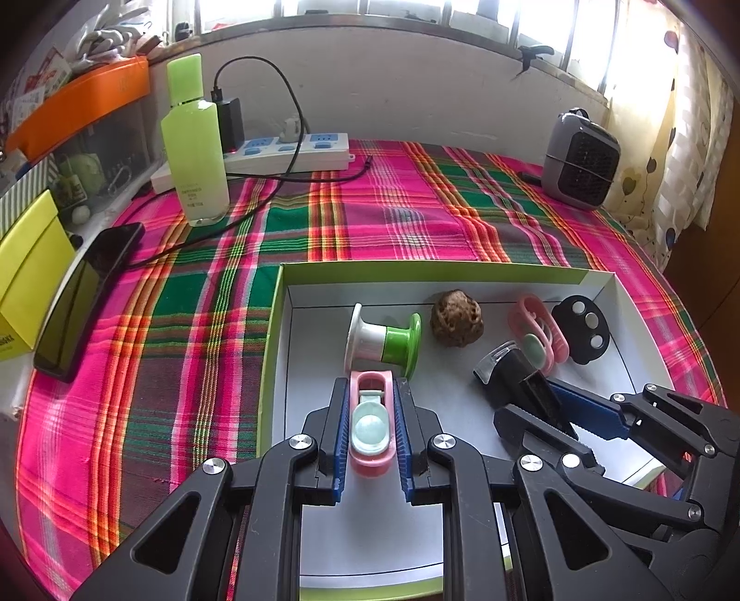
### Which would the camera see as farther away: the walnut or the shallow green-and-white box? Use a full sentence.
Depth comparison of the walnut and the shallow green-and-white box: the farther is the walnut.

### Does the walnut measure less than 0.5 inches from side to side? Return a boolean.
false

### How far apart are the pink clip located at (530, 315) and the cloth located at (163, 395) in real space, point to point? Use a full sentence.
The actual distance between the pink clip located at (530, 315) and the cloth located at (163, 395) is close to 8.5 inches.

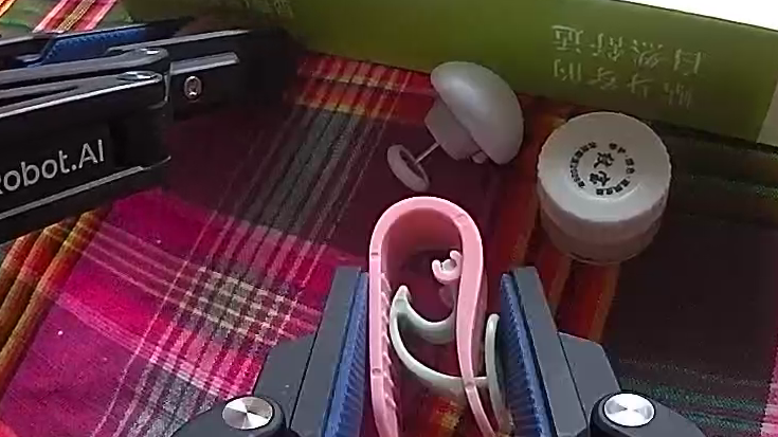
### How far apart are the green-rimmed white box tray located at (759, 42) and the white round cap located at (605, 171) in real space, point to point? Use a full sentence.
The actual distance between the green-rimmed white box tray located at (759, 42) and the white round cap located at (605, 171) is close to 1.6 inches.

